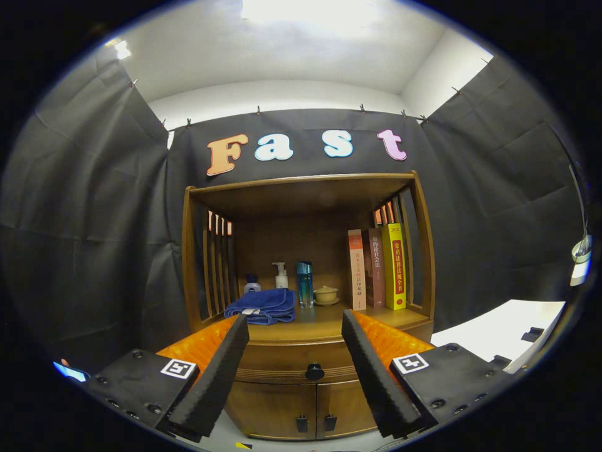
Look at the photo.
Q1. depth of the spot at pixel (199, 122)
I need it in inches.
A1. 59.5

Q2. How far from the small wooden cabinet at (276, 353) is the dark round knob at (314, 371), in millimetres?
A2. 97

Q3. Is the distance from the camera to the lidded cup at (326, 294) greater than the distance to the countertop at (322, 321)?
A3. Yes

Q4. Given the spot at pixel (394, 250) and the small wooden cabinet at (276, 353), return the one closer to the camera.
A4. small wooden cabinet at (276, 353)

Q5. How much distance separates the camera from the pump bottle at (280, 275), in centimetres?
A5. 73.8

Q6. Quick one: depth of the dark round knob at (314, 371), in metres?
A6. 0.321

